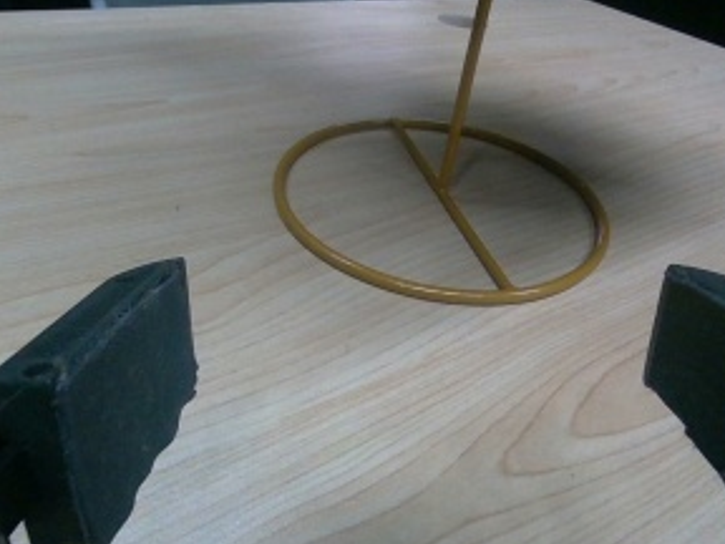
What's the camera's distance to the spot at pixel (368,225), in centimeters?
24.3 cm
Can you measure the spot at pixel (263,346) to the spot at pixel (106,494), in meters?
0.114 m
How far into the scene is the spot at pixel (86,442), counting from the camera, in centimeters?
6.4 cm
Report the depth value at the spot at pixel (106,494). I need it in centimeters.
6.8 cm
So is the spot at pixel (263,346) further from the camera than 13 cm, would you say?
yes
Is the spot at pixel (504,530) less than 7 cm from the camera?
no
